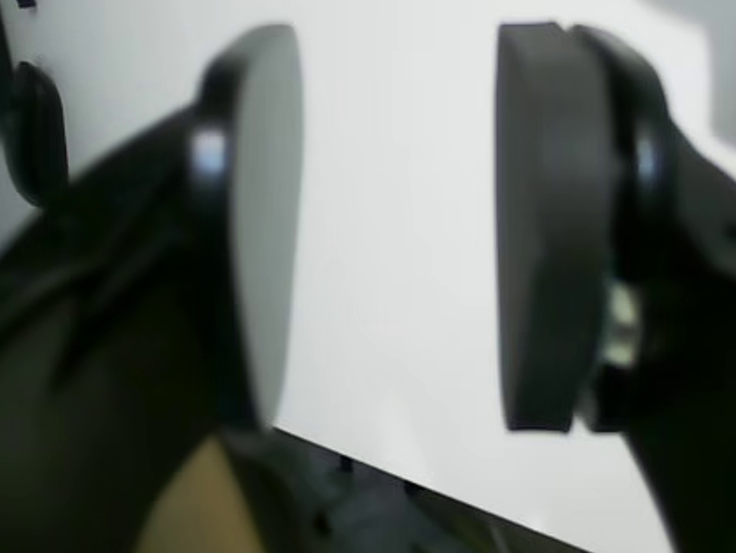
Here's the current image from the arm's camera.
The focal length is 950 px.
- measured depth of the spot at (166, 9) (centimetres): 49.3
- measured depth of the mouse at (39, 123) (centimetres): 69.2
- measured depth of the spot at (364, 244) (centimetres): 37.0
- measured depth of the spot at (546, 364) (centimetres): 9.5
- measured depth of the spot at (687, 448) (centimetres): 8.8
